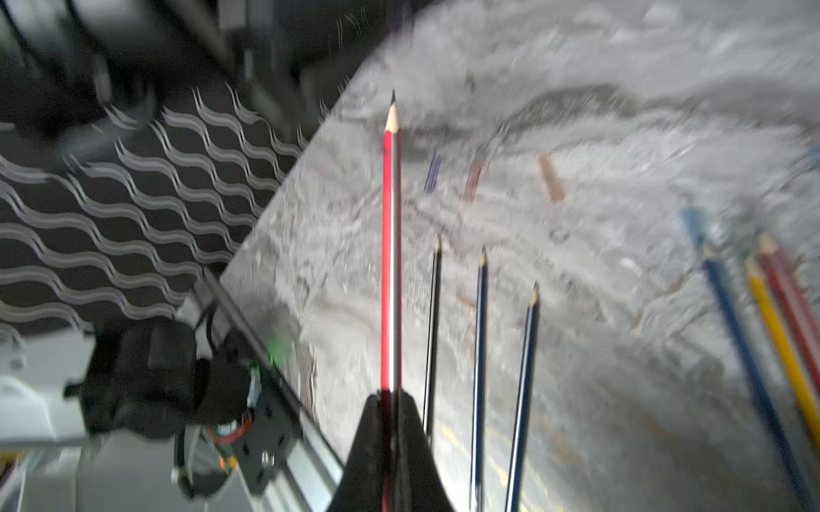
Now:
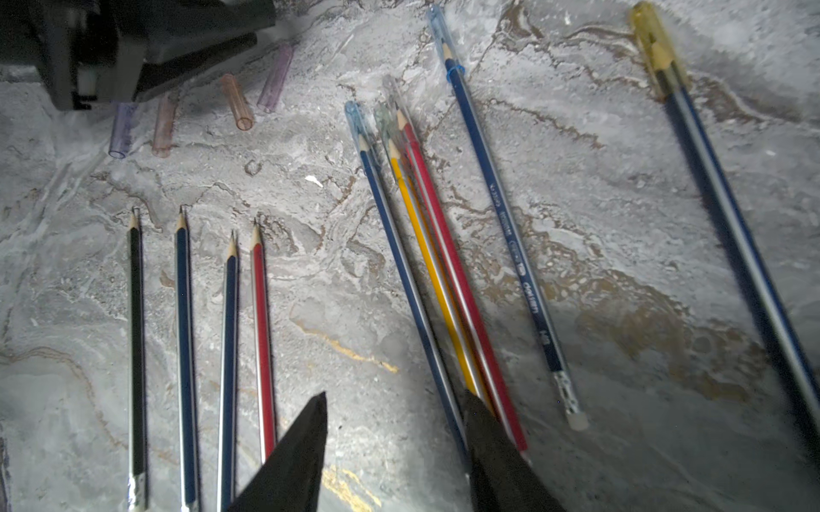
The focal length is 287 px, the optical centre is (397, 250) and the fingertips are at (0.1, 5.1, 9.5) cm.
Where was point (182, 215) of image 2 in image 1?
[483, 253]
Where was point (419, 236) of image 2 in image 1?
[789, 362]
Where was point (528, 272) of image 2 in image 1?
out of view
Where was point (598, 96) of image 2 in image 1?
out of view
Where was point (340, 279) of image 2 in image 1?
[660, 365]
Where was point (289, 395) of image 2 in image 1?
[587, 443]
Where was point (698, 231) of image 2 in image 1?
out of view
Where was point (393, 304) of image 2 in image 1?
[734, 414]
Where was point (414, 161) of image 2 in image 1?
[785, 288]
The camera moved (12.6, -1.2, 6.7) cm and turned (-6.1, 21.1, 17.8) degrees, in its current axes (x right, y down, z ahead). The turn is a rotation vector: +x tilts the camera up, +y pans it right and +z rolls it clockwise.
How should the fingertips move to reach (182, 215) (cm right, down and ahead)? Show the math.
Match in image 1: (483, 253)
Lens distortion: small
Without the rotation = (483, 253) rotated by (6.1, -21.1, -17.8) degrees = (369, 213)
Shift in x = 369 - 182 = 187 px
Pixels from centre = 369 - 397 = -28 px
Depth = (focal length · move right - pixels from centre · move ahead) / shift = (287 · 12.6 - (-28) · 6.7) / 187 = (3616.2 - (-187.6)) / 187 = 3803.8 / 187 = 20.3 cm
Right of the camera ≈ -15.2 cm
Down from the camera ≈ -2.3 cm
From the fingertips = (right, down, depth) - fingertips = (-15.2, -2.3, 20.3) - (0.1, 5.1, 9.5) = (-15.3, -7.4, 10.8) cm
Between the fingers? no
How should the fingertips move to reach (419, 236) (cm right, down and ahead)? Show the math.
Match in image 1: (789, 362)
Lens distortion: small
Without the rotation = (789, 362) rotated by (6.1, -21.1, -17.8) degrees = (585, 228)
Shift in x = 585 - 419 = 166 px
Pixels from centre = 585 - 397 = 188 px
Depth = (focal length · move right - pixels from centre · move ahead) / shift = (287 · 12.6 - 188 · 6.7) / 166 = (3616.2 - 1259.6) / 166 = 2356.6 / 166 = 14.2 cm
Right of the camera = (x - centre x) · depth / focal length = (419 - 397) · 14.2 / 287 = 1.1 cm
Down from the camera = (y - centre y) · depth / focal length = (236 - 250) · 14.2 / 287 = -0.7 cm
From the fingertips = (right, down, depth) - fingertips = (1.1, -0.7, 14.2) - (0.1, 5.1, 9.5) = (1.0, -5.8, 4.7) cm
Between the fingers? no
